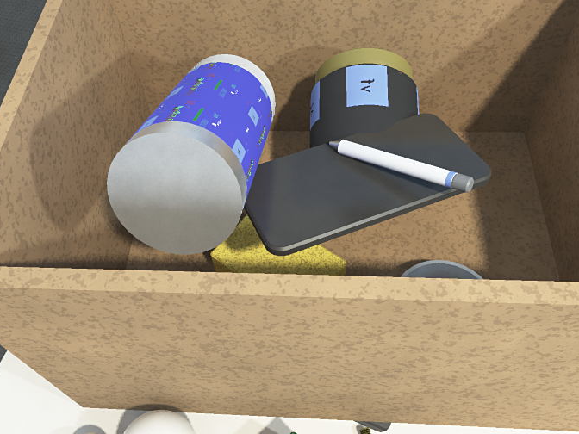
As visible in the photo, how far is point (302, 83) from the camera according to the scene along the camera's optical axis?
53.1 cm

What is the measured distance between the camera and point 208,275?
25.5 cm

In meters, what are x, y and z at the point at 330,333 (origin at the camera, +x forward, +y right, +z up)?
(0.283, 0.020, -0.059)

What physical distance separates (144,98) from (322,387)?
0.337 metres

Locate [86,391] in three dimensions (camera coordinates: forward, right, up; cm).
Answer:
(40.0, -14.6, -12.6)

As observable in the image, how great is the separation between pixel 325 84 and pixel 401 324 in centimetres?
22.8

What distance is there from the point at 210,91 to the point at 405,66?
0.622 feet

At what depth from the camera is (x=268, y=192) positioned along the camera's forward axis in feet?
1.195

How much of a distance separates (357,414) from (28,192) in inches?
10.79

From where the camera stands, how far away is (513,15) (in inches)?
18.15

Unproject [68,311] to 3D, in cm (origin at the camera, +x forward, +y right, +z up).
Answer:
(27.5, -11.0, -4.7)

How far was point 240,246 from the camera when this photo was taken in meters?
0.468

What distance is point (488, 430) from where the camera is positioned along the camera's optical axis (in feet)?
1.392

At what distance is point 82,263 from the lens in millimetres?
410

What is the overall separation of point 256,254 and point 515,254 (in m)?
0.229

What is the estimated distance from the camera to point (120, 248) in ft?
1.605

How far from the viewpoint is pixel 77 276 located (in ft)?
0.842

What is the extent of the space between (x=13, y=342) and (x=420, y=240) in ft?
1.119
